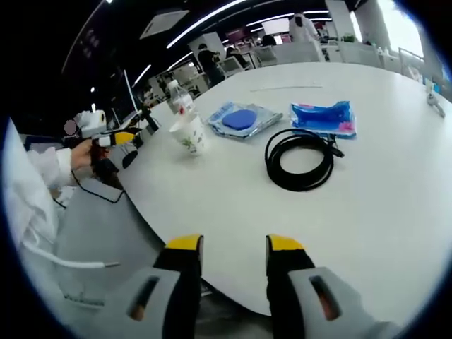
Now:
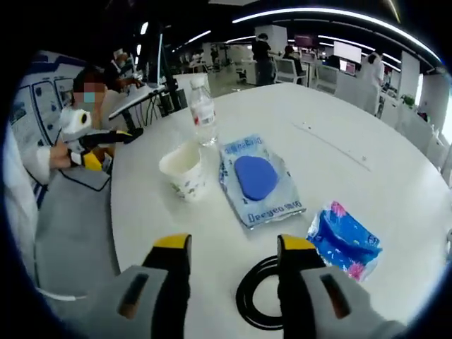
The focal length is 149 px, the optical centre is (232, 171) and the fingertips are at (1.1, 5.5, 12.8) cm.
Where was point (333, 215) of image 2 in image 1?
[303, 106]
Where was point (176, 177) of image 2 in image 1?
[185, 128]
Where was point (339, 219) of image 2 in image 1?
[310, 109]
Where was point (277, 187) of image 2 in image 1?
[258, 116]
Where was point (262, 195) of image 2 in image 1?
[249, 123]
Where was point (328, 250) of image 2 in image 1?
[313, 126]
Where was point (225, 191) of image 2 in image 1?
[223, 134]
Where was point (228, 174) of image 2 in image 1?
[220, 127]
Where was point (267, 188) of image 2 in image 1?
[251, 119]
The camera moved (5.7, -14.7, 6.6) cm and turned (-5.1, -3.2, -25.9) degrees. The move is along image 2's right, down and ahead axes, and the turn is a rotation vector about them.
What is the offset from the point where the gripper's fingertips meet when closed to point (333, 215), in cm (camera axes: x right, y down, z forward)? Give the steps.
Match in image 1: (303, 106)
Lens distortion: too large to triangulate
Depth: about 19.1 cm
Right of the camera: about 16.4 cm
Down from the camera: about 7.2 cm
Offset = (right, down, depth) - fingertips = (16.4, 7.2, 19.1) - (1.1, 5.5, 12.8) = (15.3, 1.7, 6.3) cm
Between the fingers? no
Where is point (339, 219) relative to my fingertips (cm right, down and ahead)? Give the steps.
Match in image 1: (310, 109)
Lens distortion: too large to triangulate
Depth: about 19.0 cm
Right of the camera: about 17.8 cm
Down from the camera: about 8.0 cm
Offset = (right, down, depth) - fingertips = (17.8, 8.0, 19.0) - (1.1, 5.5, 12.8) = (16.7, 2.5, 6.2) cm
Between the fingers? no
